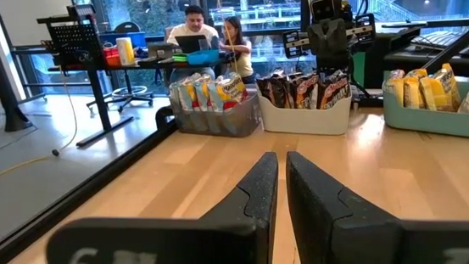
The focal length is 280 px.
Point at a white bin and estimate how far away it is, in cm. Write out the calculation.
Pixel: (296, 120)
Edge pixels: (261, 111), (349, 117)
Size in pixels = sqrt((349 - 261)^2 + (117 - 111)^2) = 88 px
Real size: about 18.3 cm
Depth = focal length * real size / size in pixels = 280 * 18.3 / 88 = 58.2 cm
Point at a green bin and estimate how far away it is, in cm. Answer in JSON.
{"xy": [439, 122], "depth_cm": 52.6}
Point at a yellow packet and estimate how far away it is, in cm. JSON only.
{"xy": [435, 98], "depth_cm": 56.0}
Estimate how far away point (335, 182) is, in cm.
7.6
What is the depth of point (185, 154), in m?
0.540
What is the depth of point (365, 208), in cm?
6.2
